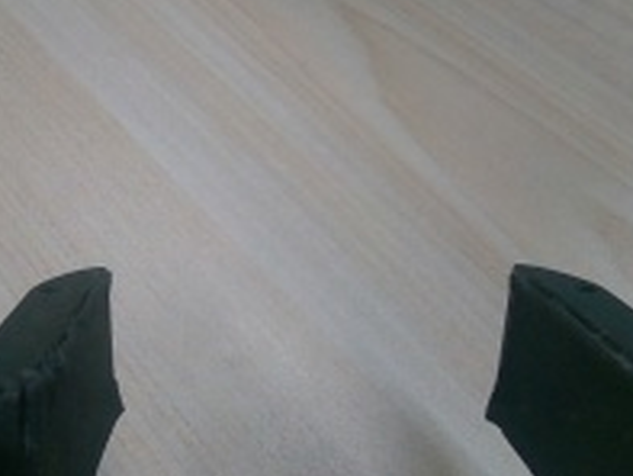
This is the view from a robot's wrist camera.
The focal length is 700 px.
| closer: the point at (416, 213) or the point at (544, 410) | point at (544, 410) |
| estimated depth of the point at (483, 336) (cm) | 14.2 |
| the point at (107, 471) distance to camera (cm) | 12.0 |
| distance from camera to the point at (226, 20) (cm) | 18.5 |
